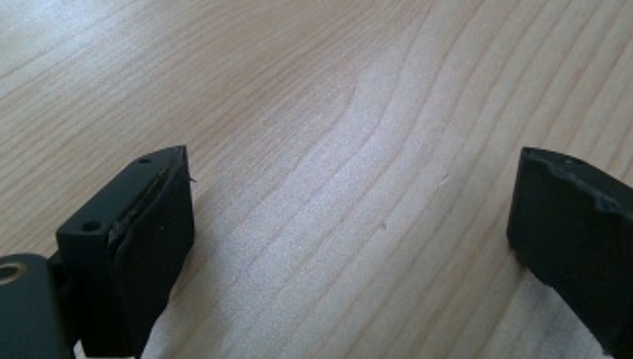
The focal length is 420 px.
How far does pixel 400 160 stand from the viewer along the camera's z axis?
0.111 meters

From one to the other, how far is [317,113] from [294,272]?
45 mm

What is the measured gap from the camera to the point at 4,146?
4.41 inches

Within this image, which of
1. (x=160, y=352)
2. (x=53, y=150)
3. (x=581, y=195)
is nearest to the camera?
(x=581, y=195)

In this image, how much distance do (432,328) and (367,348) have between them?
0.015 m

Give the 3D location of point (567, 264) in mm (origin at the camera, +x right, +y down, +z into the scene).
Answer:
(43, 15, 73)

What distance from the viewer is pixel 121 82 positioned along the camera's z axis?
0.399ft

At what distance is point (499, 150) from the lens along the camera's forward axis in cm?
11.3

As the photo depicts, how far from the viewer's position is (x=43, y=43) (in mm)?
128

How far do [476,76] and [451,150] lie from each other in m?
0.027

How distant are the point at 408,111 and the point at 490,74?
29mm

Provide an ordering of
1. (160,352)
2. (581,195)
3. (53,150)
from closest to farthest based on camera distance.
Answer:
1. (581,195)
2. (160,352)
3. (53,150)

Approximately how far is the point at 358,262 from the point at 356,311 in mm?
11

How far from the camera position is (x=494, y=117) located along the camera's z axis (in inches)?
4.63

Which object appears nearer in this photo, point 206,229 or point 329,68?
point 206,229

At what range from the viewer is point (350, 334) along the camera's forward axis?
9.3 cm

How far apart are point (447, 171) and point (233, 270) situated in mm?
59

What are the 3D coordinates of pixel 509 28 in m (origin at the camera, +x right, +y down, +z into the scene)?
(0.061, -0.048, 0.132)

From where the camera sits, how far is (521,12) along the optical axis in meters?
0.135

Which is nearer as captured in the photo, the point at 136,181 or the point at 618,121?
the point at 136,181

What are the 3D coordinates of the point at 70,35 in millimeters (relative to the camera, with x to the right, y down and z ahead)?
(-77, -45, 129)

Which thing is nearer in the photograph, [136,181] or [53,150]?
[136,181]

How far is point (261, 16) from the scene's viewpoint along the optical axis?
0.437 feet
